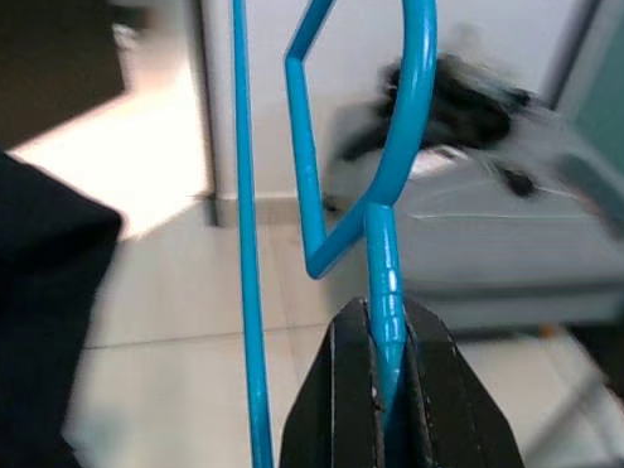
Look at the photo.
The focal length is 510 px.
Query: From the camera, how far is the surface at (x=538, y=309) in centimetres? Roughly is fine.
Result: around 88 centimeters
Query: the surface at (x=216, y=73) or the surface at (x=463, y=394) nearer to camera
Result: the surface at (x=463, y=394)
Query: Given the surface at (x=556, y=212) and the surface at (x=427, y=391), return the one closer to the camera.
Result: the surface at (x=427, y=391)
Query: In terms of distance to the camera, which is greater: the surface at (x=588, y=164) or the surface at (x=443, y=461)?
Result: the surface at (x=588, y=164)
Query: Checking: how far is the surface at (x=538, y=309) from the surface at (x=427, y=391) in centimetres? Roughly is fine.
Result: around 90 centimeters
